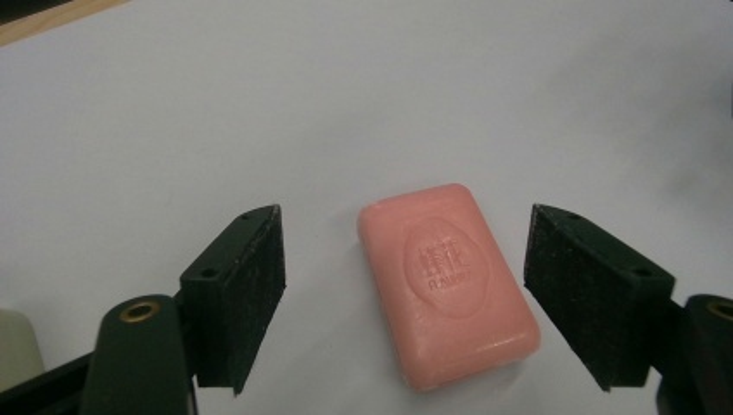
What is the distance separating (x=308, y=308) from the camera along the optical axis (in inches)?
6.43

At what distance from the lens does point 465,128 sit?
21.8 centimetres

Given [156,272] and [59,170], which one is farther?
[59,170]

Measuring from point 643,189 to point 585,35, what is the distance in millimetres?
133

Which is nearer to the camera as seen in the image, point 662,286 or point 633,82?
point 662,286

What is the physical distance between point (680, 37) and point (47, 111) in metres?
0.42

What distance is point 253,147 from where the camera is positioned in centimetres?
21.1

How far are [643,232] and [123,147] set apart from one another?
28.0 centimetres

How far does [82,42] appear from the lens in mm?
262

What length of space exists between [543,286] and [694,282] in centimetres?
13.0

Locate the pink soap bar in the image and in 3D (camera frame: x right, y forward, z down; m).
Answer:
[446, 284], at (0.031, 0.140, 0.029)

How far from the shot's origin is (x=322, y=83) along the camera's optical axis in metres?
0.24

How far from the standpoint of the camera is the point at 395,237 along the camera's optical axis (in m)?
0.15

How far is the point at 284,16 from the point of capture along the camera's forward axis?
0.28 metres

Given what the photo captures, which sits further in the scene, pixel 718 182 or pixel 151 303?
pixel 718 182

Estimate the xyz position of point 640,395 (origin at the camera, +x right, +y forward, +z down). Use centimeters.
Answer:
(10.4, 14.1, 7.1)

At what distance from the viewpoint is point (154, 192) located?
0.20 metres

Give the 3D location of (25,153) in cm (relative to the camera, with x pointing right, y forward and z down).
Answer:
(-19.2, 21.0, -3.0)
